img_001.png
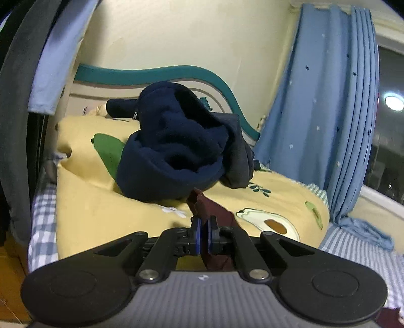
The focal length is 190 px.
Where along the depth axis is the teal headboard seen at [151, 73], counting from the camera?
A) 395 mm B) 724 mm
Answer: B
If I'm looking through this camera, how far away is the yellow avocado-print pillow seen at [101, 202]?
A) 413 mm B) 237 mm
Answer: B
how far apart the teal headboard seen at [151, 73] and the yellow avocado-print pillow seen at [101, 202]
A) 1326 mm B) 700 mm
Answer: B
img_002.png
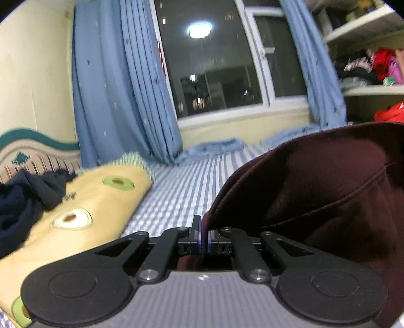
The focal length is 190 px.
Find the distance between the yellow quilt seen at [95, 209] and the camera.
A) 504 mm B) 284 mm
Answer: A
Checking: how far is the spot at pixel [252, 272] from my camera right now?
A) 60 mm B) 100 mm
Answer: A
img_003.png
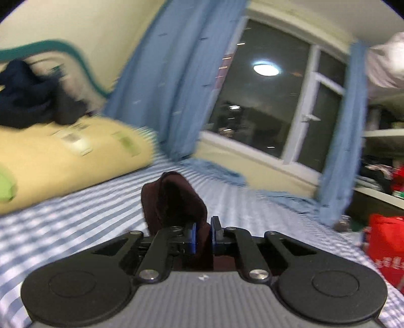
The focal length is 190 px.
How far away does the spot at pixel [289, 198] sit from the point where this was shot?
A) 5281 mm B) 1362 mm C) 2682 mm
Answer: B
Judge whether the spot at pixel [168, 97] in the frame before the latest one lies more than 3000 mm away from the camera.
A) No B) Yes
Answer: A
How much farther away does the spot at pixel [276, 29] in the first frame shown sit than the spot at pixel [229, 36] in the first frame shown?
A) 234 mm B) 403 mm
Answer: A
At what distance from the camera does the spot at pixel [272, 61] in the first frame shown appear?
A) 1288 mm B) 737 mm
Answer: A
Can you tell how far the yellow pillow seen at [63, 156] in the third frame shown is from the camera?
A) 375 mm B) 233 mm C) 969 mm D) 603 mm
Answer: A
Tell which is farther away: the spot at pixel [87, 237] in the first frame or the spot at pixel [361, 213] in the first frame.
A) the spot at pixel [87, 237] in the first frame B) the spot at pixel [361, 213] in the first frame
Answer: B
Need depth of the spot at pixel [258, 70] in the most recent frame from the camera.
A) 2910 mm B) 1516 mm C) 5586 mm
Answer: B
